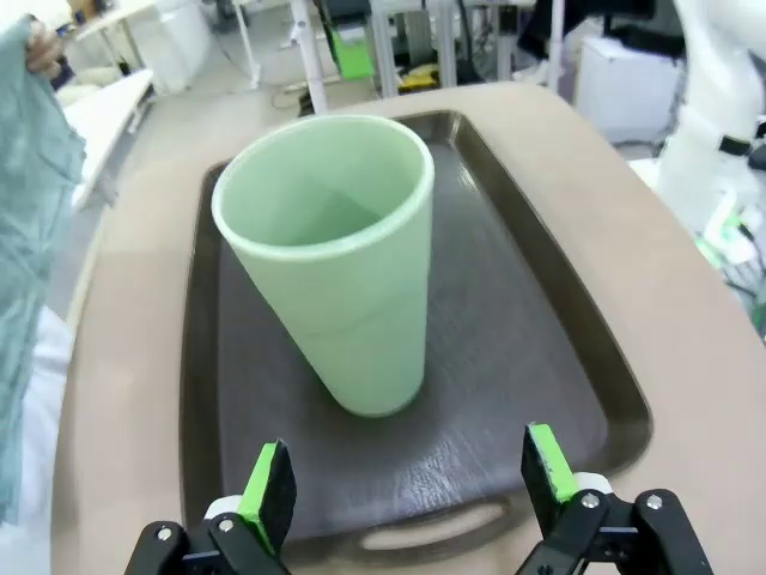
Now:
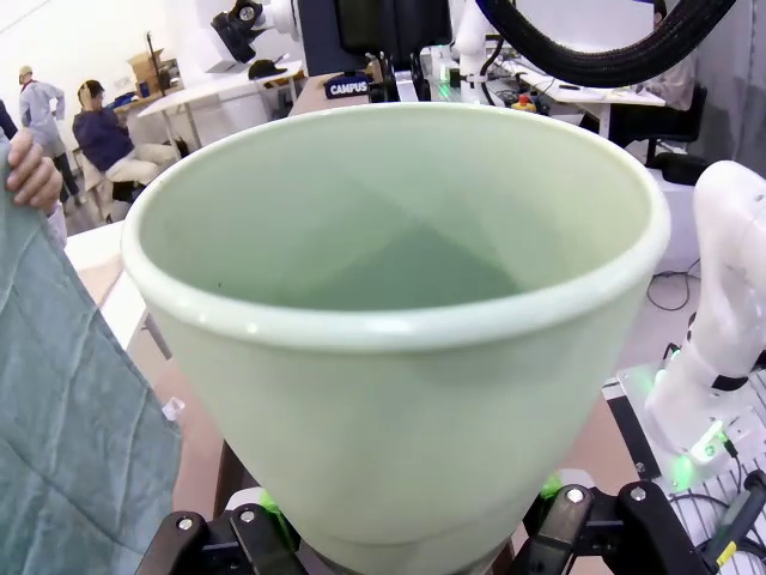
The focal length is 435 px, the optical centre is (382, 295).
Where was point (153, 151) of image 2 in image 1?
[95, 74]
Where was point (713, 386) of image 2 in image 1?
[720, 149]
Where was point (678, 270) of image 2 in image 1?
[642, 139]
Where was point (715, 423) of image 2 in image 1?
[726, 198]
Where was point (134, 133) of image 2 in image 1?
[73, 60]
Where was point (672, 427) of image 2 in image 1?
[682, 208]
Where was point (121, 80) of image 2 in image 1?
[57, 17]
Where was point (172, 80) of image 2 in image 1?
[109, 4]
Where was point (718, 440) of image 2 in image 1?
[732, 225]
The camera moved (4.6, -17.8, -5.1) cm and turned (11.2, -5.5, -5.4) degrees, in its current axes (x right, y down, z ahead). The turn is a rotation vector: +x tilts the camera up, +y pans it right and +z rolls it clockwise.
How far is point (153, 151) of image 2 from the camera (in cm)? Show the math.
Same point in image 1: (95, 74)
Lens distortion: too large to triangulate
Depth by eye: about 290.5 cm
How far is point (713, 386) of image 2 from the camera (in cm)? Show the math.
Same point in image 1: (720, 149)
Lens distortion: too large to triangulate
Depth by eye: about 43.3 cm
